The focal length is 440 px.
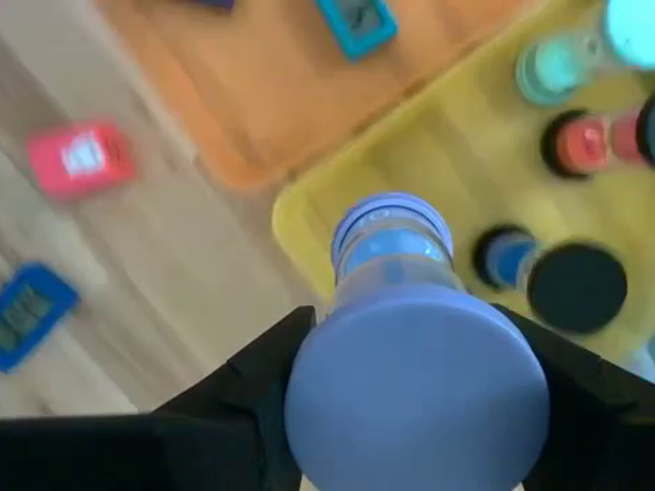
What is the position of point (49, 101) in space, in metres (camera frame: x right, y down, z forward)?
(-0.168, -0.087, 0.280)

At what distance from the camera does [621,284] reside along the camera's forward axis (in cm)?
19.2

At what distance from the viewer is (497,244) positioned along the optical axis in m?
0.276

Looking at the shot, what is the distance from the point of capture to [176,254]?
293 mm

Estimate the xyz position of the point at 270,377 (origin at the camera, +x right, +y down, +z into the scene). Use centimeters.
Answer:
(-0.9, 2.1, 7.0)

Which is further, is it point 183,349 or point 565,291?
point 183,349

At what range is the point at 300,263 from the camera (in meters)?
0.231

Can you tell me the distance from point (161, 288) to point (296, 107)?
0.478ft

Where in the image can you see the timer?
(396, 259)

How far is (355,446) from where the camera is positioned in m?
0.071

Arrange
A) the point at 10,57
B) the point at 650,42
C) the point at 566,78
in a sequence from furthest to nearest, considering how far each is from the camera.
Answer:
the point at 10,57 > the point at 566,78 > the point at 650,42

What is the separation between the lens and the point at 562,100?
26.9 cm

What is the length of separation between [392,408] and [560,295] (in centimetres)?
15.6

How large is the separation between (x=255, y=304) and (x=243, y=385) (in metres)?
0.234

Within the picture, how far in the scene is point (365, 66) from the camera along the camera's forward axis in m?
0.276

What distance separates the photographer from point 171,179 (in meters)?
0.287

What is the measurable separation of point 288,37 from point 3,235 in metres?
0.216
